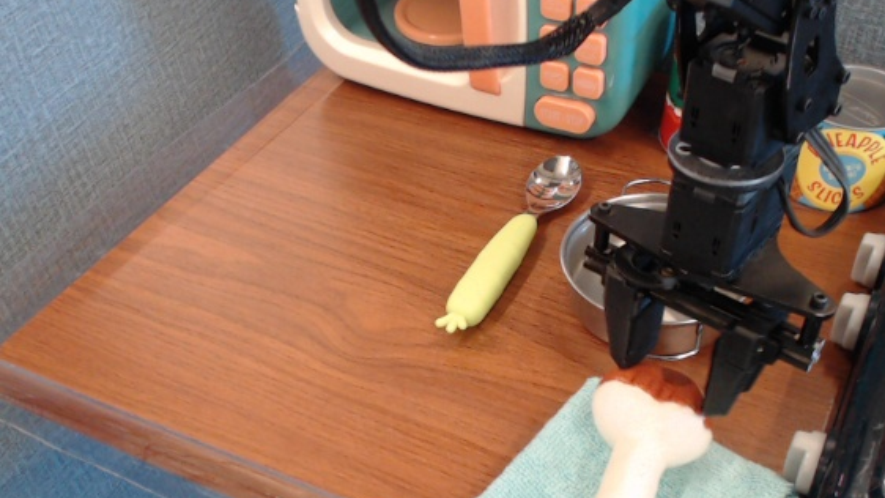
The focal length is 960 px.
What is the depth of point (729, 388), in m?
0.370
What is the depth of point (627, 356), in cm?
40.1
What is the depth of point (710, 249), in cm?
34.5
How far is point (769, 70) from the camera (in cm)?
30.2
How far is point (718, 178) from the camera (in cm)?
31.8
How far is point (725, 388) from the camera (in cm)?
37.1
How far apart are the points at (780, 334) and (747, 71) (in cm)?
10.2
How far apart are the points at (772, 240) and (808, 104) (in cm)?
6.9
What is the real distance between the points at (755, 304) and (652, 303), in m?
0.054
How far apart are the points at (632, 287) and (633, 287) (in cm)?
0.1
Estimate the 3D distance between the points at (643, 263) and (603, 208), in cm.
2.7
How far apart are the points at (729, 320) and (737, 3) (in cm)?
13.6
